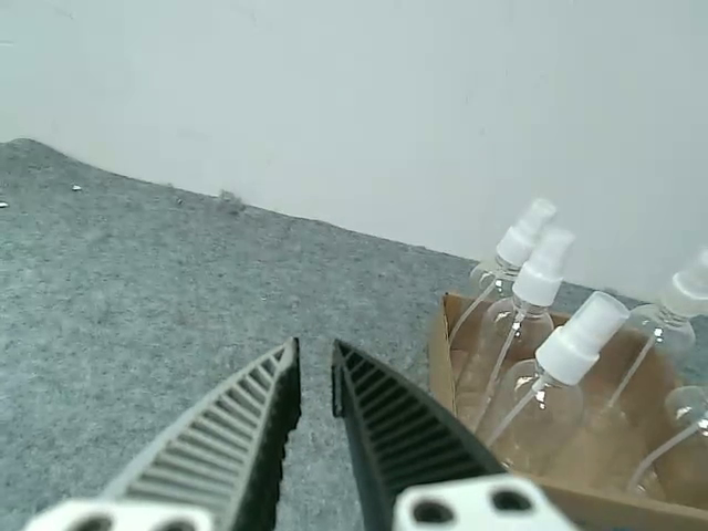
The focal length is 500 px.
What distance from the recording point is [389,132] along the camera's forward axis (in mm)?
566

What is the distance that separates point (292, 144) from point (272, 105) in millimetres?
50

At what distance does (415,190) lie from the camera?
60.6 cm

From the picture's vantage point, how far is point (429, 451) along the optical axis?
0.10m

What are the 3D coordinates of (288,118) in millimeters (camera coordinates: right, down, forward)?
(-65, -164, 567)

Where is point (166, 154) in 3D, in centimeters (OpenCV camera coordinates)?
(-21.7, -13.3, 60.9)

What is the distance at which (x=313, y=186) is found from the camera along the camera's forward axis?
616mm

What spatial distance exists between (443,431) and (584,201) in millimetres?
557

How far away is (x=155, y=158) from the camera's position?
0.61 metres

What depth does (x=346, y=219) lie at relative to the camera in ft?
2.09

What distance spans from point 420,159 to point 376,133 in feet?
0.20

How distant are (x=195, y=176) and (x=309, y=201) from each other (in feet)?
0.47

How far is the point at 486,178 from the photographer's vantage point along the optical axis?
1.924ft

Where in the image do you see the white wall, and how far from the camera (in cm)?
(365,100), 54.3 cm

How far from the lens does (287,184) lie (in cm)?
61.7
